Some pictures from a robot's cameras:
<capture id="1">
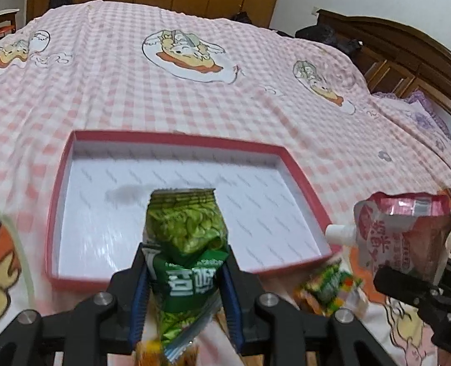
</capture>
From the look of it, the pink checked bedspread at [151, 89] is 0.458 metres from the camera.
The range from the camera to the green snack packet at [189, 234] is 0.097 metres.
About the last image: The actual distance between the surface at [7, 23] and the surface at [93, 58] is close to 1.989 metres.
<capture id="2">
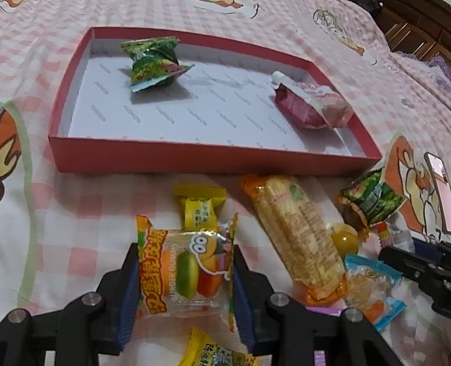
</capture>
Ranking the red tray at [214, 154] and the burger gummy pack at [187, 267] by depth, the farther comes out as the red tray.
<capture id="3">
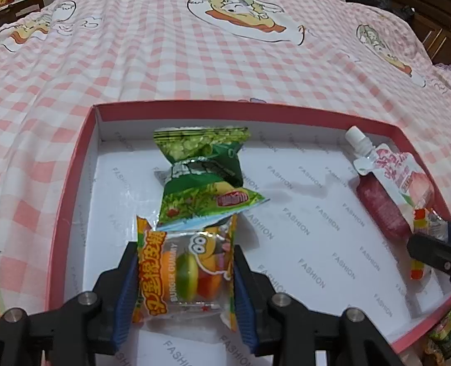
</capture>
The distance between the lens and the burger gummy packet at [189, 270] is 0.098 metres.
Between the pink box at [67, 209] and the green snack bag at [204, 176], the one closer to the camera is the pink box.
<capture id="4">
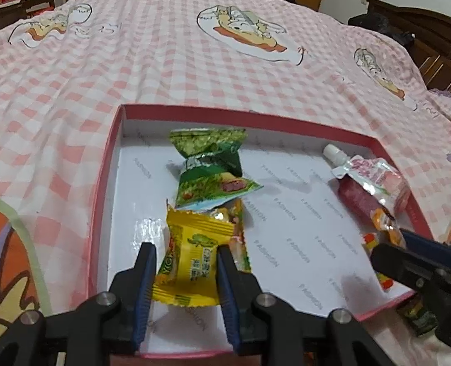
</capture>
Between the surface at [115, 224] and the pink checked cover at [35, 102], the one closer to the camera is the surface at [115, 224].
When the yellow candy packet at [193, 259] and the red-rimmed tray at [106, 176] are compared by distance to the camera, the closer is the yellow candy packet.
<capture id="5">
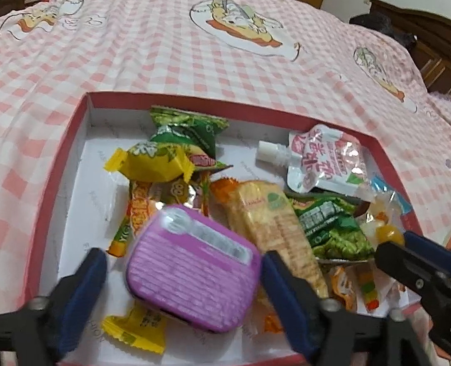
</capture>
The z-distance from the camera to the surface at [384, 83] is 0.730 metres.
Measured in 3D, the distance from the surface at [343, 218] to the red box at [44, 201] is 0.176 metres.
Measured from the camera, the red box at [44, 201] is 0.102 metres away.
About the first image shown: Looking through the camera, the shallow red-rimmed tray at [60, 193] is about 0.194 metres away.
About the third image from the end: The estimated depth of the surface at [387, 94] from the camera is 0.323 metres.
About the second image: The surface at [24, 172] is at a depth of 0.127 metres.
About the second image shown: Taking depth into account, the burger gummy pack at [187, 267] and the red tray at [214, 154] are 0.075 metres apart.
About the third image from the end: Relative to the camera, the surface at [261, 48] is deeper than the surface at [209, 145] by 0.256 metres.
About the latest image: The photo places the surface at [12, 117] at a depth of 0.174 metres.
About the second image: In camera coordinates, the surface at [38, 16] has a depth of 0.284 metres.
